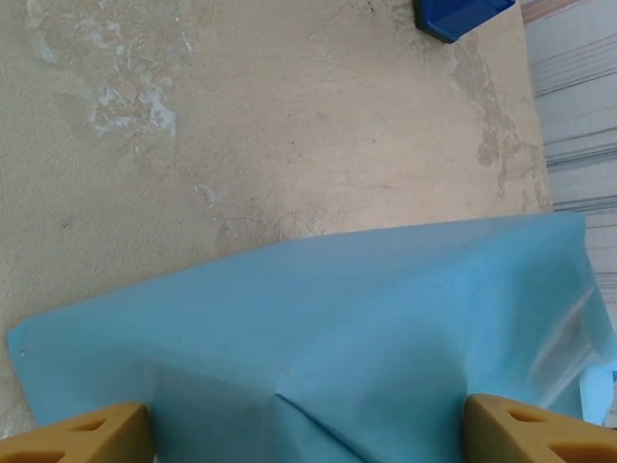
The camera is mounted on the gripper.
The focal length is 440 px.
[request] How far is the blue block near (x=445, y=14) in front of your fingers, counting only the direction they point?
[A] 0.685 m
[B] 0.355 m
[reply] [B]
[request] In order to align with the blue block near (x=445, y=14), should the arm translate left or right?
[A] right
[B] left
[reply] [A]
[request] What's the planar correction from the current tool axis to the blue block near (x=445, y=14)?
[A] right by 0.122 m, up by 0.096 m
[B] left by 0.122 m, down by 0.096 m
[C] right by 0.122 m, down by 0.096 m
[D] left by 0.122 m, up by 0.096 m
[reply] [A]
